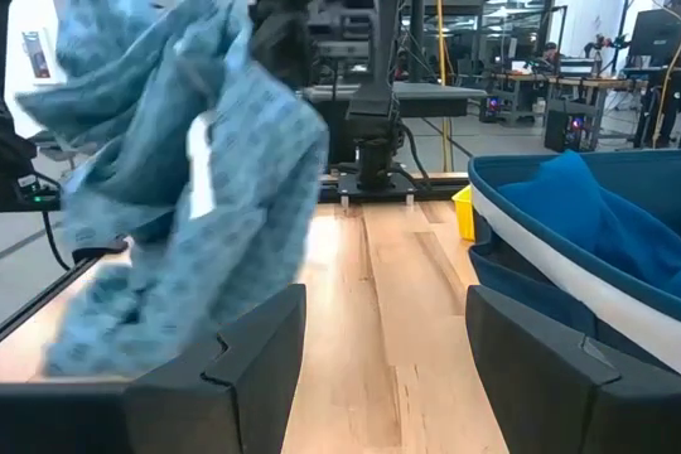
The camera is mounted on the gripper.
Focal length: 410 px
I need the approach-axis distance from the fingertips to the navy tub at (611,296). Use centimetres.
7.3 centimeters
Which way is the navy tub at (611,296), left or right of the gripper jaws?
right
